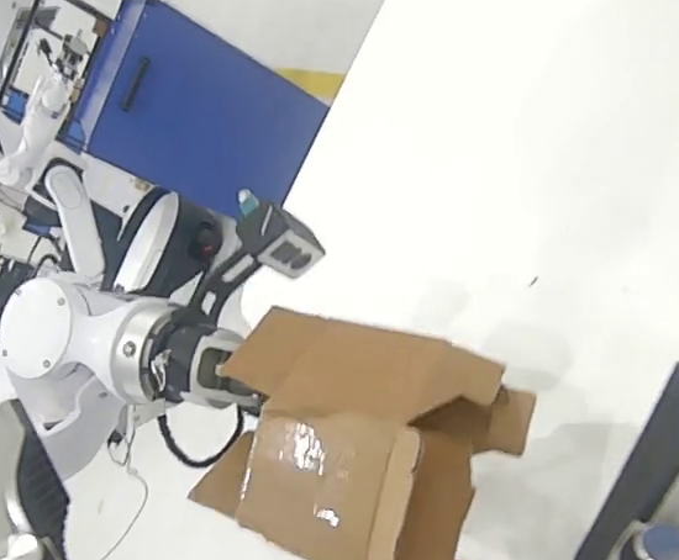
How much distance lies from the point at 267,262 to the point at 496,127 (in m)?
0.283

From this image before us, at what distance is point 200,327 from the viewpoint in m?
0.397

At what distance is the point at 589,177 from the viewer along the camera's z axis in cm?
46.9

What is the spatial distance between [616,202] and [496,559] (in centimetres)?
26.5

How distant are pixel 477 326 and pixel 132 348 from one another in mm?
273

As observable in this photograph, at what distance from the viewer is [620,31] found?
1.651 feet

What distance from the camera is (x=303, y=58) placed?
2.801 m

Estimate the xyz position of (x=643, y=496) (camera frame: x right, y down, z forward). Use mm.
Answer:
(47, 33, 89)

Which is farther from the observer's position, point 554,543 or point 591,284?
point 591,284

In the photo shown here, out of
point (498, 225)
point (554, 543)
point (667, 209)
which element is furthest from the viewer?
point (498, 225)

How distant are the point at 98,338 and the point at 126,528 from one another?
82.21 inches

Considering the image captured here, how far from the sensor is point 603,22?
523mm

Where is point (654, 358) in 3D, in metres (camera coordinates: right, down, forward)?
(0.198, 0.048, 0.372)

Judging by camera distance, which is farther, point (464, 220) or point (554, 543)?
point (464, 220)

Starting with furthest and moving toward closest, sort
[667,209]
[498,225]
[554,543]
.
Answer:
[498,225] → [667,209] → [554,543]

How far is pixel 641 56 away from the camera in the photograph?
477 millimetres

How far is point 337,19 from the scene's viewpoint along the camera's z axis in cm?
268.0

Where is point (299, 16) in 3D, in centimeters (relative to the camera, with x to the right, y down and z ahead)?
(-16.8, -126.5, 303.5)

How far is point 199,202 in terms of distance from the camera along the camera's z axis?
5.410 feet

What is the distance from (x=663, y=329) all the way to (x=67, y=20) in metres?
5.091

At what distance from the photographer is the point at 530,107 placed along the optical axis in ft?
1.807

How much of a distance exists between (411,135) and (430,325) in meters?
0.241
